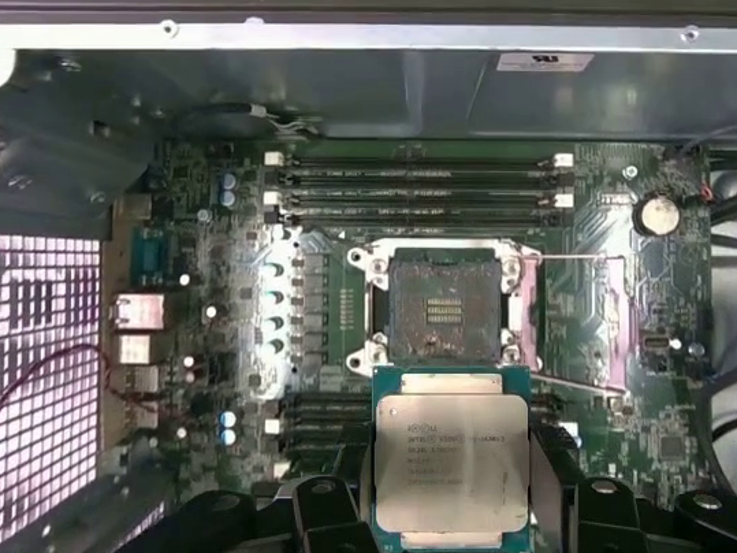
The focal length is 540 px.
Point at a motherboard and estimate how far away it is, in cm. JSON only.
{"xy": [309, 262], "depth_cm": 28.7}
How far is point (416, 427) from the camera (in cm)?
15.3
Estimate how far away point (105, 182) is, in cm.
22.6
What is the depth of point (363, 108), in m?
0.24
